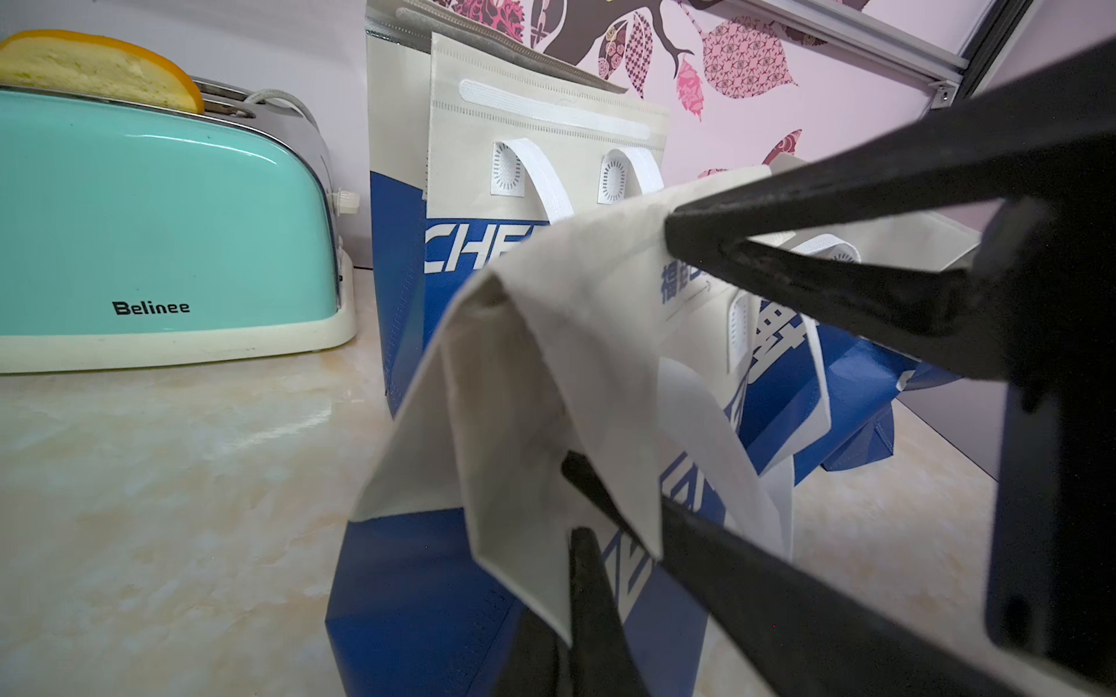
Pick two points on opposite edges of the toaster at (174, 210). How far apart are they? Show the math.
Physical span ≈ 18.5 cm
Opposite edges: (171, 110), (179, 363)
Span in pixels = √((179 − 171)² + (363 − 110)²) = 253 px
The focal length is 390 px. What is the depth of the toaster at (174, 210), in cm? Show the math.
Depth = focal length × physical span / span in pixels = 390 × 18.5 / 253 = 28.5 cm
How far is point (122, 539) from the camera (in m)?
0.232
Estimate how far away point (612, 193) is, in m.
0.288
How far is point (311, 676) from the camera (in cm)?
20.6
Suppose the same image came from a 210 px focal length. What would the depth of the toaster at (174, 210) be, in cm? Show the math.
Depth = focal length × physical span / span in pixels = 210 × 18.5 / 253 = 15.4 cm
